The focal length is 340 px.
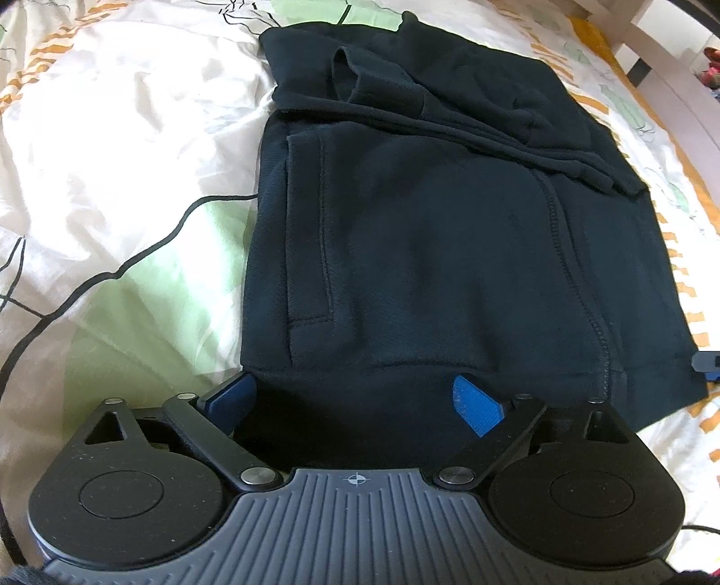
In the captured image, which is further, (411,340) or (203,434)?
(411,340)

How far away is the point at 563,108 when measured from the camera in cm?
26.8

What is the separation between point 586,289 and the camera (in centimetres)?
19.8

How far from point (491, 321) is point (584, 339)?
73mm

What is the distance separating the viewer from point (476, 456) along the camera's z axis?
66 mm

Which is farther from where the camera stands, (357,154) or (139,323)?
(357,154)

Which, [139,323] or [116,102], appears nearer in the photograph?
[139,323]

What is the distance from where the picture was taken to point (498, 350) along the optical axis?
0.533 feet

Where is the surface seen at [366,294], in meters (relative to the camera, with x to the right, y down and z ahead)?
(0.005, -0.003, 0.156)

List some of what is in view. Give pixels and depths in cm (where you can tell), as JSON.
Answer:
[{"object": "bedspread", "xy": [113, 158], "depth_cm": 15.0}, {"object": "pale wooden bed rail", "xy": [675, 81]}, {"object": "dark navy zip hoodie", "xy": [428, 248], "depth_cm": 17.9}]

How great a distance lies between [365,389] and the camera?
13.9 cm

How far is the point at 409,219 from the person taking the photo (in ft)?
0.606

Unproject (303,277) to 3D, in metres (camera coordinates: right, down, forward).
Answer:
(-0.023, -0.011, 0.149)

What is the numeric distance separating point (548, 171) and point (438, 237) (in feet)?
0.534

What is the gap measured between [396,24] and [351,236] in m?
0.390

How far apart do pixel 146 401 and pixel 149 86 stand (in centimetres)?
24.7

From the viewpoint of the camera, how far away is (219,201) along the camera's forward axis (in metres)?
0.151

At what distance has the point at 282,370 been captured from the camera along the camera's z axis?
134mm
